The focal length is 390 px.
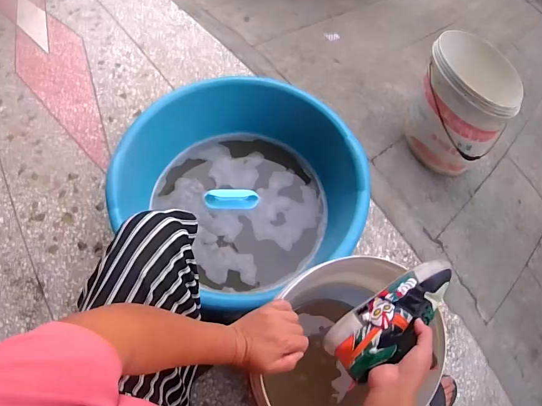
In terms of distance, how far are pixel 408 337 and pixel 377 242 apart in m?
0.516

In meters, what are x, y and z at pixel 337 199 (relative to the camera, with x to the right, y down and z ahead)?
(0.156, -0.006, 0.896)

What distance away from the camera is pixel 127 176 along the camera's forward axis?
0.786 m

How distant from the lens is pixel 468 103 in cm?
88.7

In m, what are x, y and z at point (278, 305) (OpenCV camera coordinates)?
(0.015, 0.137, 0.509)

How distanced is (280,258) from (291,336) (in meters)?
0.430

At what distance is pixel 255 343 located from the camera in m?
0.466

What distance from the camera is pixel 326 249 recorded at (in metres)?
0.885

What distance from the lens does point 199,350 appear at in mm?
403

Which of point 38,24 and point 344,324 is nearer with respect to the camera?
point 344,324

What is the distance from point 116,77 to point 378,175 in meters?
0.892

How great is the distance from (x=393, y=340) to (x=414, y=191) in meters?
0.678

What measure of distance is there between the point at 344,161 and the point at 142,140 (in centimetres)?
45.3

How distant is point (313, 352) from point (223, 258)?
0.994ft

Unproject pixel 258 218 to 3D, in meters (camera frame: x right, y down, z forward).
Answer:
(-0.030, 0.037, 0.933)

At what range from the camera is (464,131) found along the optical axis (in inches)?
36.86

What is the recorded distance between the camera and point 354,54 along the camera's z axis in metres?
1.353

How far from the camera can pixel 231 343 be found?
460 millimetres

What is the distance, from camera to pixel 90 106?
109.0cm
